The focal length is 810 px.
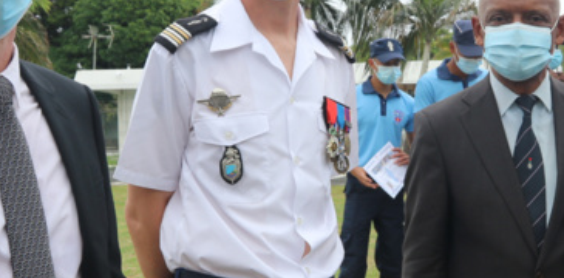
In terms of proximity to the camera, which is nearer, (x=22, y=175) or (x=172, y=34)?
(x=22, y=175)

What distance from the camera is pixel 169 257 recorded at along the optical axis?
8.43ft

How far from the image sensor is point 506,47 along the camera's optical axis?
8.89 feet

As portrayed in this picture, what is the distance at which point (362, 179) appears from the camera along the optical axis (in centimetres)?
592

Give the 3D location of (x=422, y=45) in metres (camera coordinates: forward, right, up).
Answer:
(21.68, 3.82, 2.53)

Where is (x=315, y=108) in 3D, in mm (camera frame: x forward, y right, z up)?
(2686, 115, 100)

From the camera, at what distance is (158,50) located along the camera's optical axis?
8.47 ft

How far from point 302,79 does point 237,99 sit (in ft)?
0.80

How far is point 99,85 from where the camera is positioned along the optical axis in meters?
29.5

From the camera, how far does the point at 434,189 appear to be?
260 centimetres

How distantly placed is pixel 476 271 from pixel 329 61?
2.88ft

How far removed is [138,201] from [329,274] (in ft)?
2.19

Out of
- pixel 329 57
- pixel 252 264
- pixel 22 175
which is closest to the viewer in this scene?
pixel 22 175

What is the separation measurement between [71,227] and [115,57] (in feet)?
145

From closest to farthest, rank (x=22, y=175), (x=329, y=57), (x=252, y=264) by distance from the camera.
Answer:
(x=22, y=175) < (x=252, y=264) < (x=329, y=57)

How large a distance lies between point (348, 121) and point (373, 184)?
10.3ft

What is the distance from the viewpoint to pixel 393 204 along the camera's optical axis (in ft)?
20.4

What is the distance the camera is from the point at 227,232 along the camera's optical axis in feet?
7.97

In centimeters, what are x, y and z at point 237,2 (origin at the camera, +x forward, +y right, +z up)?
(276, -15, 46)

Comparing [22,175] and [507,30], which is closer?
[22,175]

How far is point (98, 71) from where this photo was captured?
31371 mm

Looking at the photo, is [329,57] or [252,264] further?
[329,57]

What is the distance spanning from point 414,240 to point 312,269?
0.36 meters
